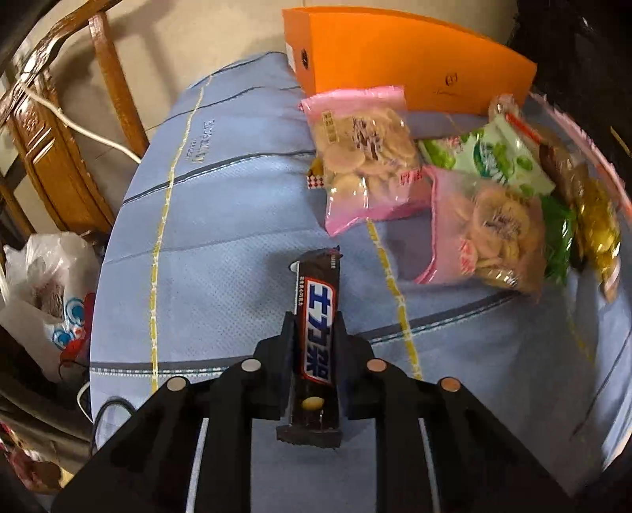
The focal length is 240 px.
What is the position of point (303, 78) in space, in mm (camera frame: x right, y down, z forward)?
(-11, -220, 232)

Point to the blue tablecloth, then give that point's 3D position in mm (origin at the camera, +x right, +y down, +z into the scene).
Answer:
(221, 221), at (-65, -29, 166)

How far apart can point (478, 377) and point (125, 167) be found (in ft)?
2.619

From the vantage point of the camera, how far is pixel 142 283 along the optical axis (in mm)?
148

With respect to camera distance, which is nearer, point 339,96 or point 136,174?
point 339,96

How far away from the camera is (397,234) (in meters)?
0.152

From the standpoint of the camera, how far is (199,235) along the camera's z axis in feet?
0.533

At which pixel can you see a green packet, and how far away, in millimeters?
(497,158), 146 millimeters

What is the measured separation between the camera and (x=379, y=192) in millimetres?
145

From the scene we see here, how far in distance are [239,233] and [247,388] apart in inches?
4.46

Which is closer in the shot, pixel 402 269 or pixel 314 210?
pixel 402 269

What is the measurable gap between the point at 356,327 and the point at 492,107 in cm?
30.2

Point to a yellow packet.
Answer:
[596,225]

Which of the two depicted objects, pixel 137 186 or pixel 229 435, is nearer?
pixel 229 435

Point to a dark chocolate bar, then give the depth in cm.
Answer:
[317,336], 10.3 cm

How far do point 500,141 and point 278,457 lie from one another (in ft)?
0.921

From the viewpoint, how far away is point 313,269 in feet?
0.387

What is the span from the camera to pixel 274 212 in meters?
0.166

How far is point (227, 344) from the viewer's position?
127 mm

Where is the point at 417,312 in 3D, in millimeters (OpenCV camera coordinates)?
(60, 30, 128)

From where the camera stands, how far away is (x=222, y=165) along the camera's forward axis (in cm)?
19.5

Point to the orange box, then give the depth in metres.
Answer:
[394, 67], 0.173 metres
